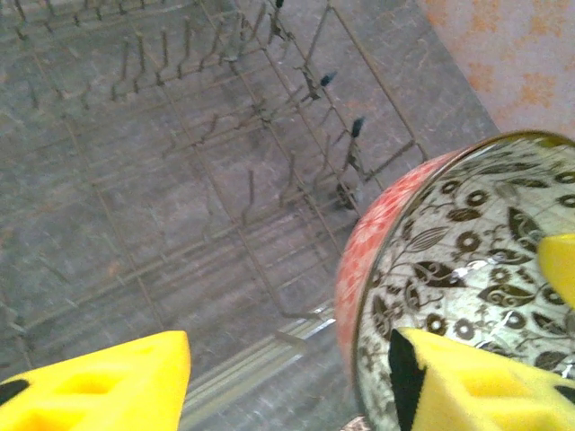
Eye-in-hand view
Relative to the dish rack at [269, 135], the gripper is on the right.
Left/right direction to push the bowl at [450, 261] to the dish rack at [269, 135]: left.
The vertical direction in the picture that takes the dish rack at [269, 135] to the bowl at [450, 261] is down.
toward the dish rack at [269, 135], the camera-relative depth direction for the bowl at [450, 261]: farther
